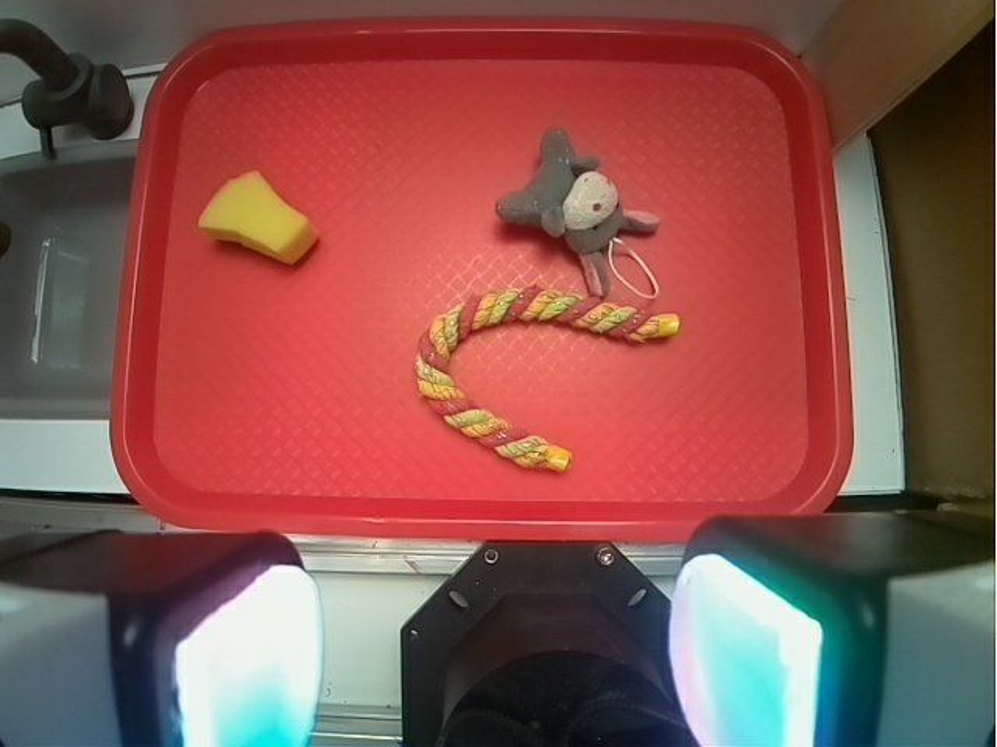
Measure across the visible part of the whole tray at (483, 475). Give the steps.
Physical size ≈ 42.1 cm
Edge pixels: (125, 276), (840, 283)
Size in the image = √((840 − 125)² + (283 − 276)²) = 715 px
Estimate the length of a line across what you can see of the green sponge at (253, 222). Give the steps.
Physical size ≈ 6.2 cm
Edge pixels: (217, 189), (295, 262)
Size in the image = √((295 − 217)² + (262 − 189)²) = 107 px
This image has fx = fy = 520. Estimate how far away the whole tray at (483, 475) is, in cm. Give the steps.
Depth = focal length × physical size / size in the image = 520 × 42.1 / 715 = 30.6 cm
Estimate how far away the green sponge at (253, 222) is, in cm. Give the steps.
Depth = focal length × physical size / size in the image = 520 × 6.2 / 107 = 30.1 cm
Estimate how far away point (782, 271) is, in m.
0.30
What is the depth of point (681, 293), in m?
0.30
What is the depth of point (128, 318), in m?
0.29
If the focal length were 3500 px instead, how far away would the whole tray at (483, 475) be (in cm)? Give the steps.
Depth = focal length × physical size / size in the image = 3500 × 42.1 / 715 = 206.1 cm
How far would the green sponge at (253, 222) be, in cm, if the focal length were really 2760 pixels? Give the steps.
Depth = focal length × physical size / size in the image = 2760 × 6.2 / 107 = 159.9 cm
